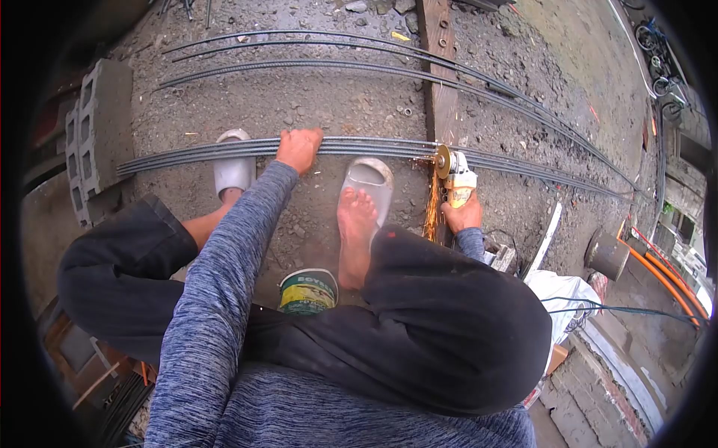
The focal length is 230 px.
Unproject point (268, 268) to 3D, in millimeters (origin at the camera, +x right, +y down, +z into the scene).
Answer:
(-309, 130, 633)

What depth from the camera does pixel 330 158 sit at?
0.552 m

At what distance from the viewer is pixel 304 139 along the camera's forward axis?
0.410 meters

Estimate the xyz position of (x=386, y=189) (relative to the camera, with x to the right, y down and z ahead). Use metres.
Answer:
(0.036, -0.087, 0.550)

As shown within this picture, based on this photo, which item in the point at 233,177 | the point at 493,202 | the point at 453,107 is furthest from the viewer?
the point at 493,202

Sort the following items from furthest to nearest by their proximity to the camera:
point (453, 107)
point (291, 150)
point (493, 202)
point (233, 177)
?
1. point (493, 202)
2. point (453, 107)
3. point (233, 177)
4. point (291, 150)

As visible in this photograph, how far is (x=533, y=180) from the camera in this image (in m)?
0.712

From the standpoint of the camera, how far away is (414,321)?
0.574 ft

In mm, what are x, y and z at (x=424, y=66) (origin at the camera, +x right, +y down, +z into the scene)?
(137, -403, 471)

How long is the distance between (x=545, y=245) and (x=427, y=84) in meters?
0.721

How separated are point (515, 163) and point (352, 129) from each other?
56.9cm

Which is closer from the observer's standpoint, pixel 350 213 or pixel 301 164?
pixel 301 164

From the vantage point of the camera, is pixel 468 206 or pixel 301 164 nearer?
pixel 301 164

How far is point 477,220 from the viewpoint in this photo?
1.630 feet

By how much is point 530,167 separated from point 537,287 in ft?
1.527

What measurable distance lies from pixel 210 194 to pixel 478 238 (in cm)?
69.3

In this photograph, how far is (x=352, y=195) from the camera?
0.542 m

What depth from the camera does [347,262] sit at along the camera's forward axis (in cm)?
50.2

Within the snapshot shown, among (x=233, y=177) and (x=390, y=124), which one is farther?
(x=390, y=124)

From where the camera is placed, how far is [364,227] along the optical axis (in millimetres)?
558

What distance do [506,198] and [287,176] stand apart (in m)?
0.721

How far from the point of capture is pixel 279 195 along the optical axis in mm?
342

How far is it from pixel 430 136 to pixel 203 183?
2.041 ft
